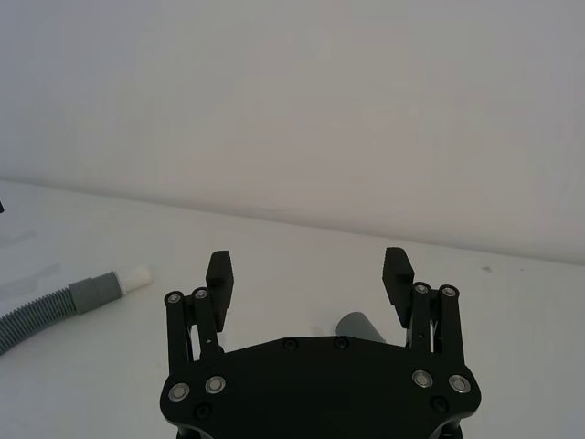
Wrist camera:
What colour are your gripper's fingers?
Your gripper's fingers are black.
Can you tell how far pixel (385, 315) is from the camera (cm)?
33
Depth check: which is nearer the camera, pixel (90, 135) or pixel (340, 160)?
pixel (340, 160)
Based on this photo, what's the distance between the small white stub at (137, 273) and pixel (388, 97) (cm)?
31
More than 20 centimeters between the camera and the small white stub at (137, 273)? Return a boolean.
True
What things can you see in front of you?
A ribbed hose, a grey cylindrical piece, a black gripper, a white surface and wall
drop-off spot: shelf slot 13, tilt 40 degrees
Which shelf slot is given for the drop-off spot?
The drop-off spot is shelf slot 13.
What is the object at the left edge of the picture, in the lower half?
A ribbed, flexible hose
